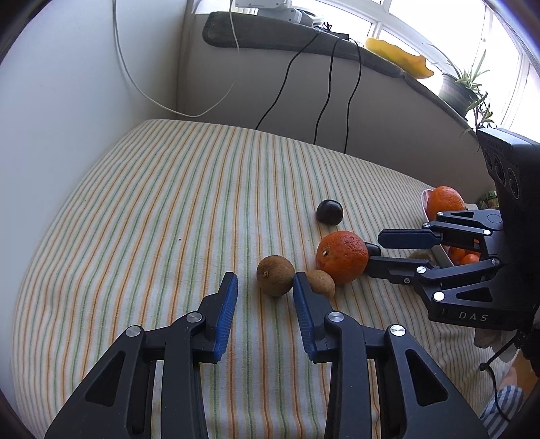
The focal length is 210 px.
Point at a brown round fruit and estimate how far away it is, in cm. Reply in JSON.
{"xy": [276, 273], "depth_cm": 11.5}
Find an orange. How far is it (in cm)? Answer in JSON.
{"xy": [342, 252], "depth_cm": 12.8}
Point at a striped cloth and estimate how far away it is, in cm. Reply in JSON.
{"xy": [184, 203], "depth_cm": 16.3}
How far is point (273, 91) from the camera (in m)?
0.345
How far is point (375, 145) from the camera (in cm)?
44.0
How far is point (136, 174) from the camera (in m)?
0.172
